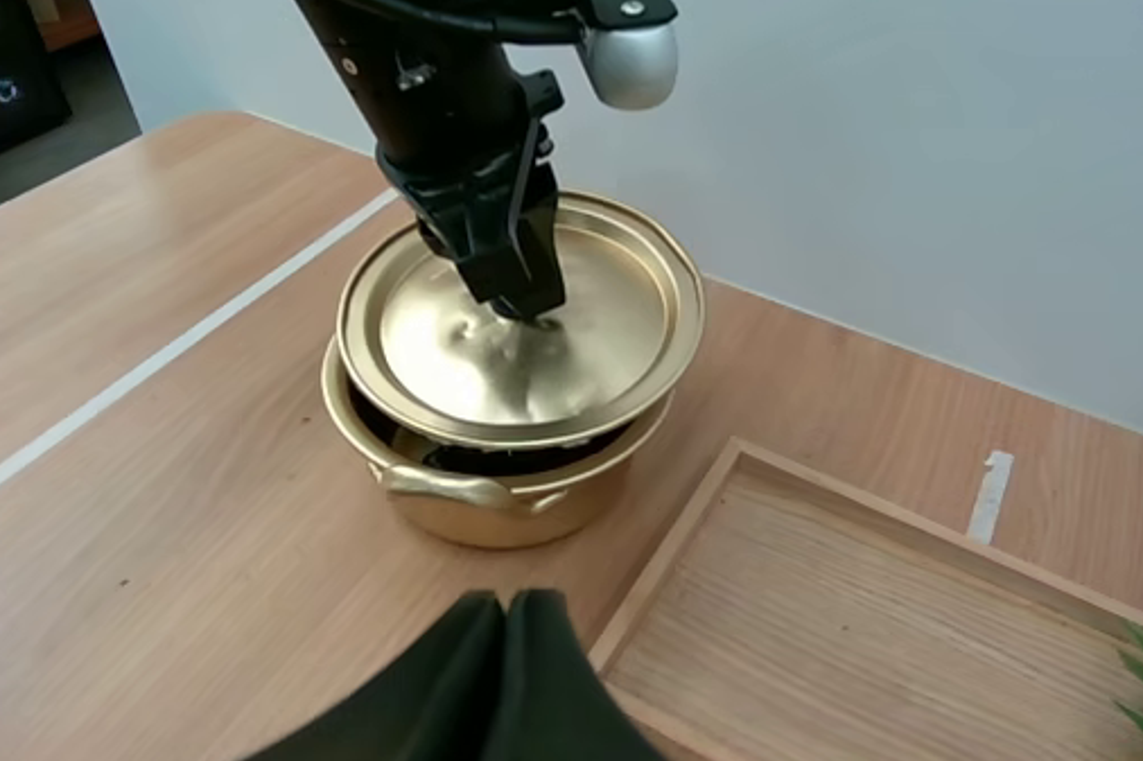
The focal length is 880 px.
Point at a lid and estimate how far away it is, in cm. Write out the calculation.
Position in the image: (464, 375)
Endpoints: (347, 366), (702, 289)
Span in the image = √((702 - 347)² + (366 - 289)²) = 363 px
Real span ≈ 16.5 cm
Distance = focal length × real span / span in the image = 880 × 16.5 / 363 = 40.0 cm
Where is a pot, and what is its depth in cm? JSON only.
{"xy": [509, 506], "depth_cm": 35.9}
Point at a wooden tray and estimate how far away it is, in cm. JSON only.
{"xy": [882, 685], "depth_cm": 37.0}
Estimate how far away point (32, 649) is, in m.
0.37
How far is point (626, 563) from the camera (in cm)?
42.1
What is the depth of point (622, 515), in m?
0.44
